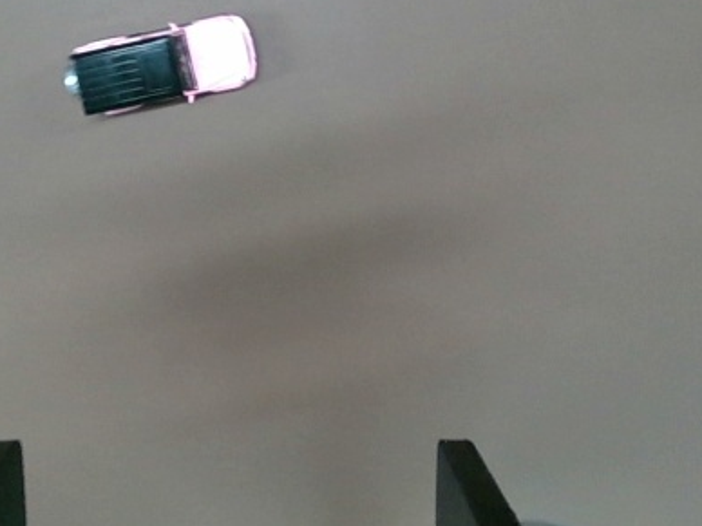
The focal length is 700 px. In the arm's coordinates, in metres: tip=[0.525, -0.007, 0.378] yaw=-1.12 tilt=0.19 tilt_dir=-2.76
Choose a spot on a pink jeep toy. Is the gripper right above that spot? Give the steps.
Pink jeep toy: pixel (163, 69)
Going straight down, the gripper lands at: (269, 132)
Error right in the image: about -0.070 m
Error up in the image: about 0.054 m
Image right, in the arm's axes = (cos(yaw), sin(yaw)) = (cos(-1.12), sin(-1.12)) = (0.436, -0.900)
Image up, in the arm's axes = (-sin(yaw), cos(yaw)) = (0.900, 0.436)
Move = error right * image right + error up * image up = -0.070 * (0.436, -0.900) + 0.054 * (0.900, 0.436) = (0.018, 0.087) m
Target = tip + move = (0.525, -0.007) + (0.018, 0.087) = (0.543, 0.080) m
Length of the move = sqrt(0.018^2 + 0.087^2) = 0.089 m
Lined up (within 0.02 m)? 0.089 >= 0.02, so no
